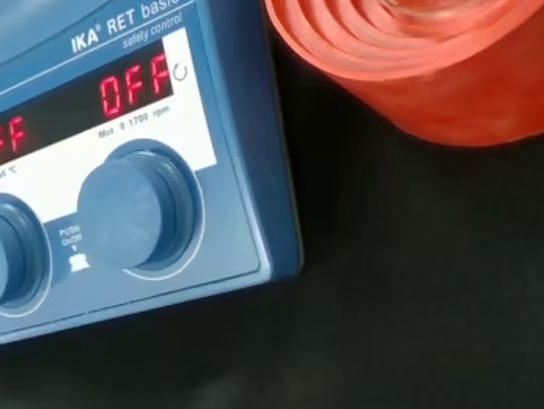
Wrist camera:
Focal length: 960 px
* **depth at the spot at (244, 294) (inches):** 11.5
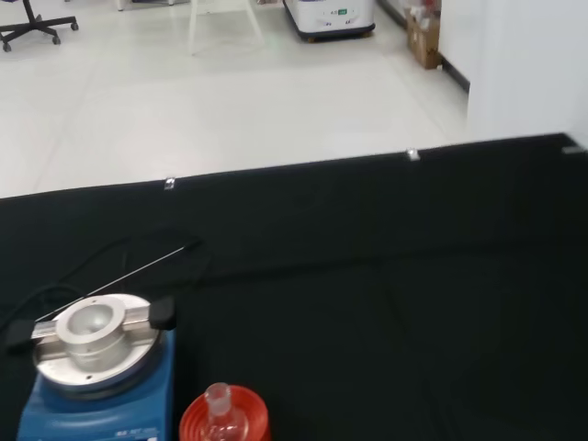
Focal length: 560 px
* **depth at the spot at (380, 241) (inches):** 36.8
